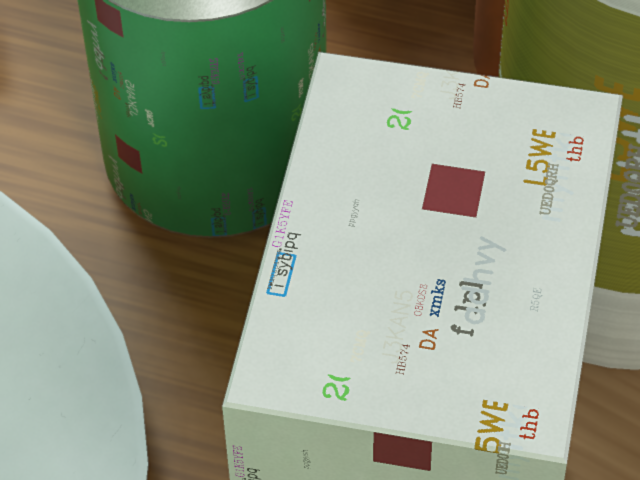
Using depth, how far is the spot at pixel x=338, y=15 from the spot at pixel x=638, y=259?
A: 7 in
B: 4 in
A: 7 in
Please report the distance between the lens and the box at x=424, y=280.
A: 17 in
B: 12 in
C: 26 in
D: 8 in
A: 17 in
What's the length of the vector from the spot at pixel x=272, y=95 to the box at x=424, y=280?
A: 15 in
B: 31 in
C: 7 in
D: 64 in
C: 7 in
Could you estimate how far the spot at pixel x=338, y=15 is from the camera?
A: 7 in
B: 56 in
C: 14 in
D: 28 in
D: 28 in
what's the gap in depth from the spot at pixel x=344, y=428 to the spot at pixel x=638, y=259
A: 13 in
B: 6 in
B: 6 in
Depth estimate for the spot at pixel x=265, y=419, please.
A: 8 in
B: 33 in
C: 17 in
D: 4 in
C: 17 in
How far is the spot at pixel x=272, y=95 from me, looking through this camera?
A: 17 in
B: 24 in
B: 24 in
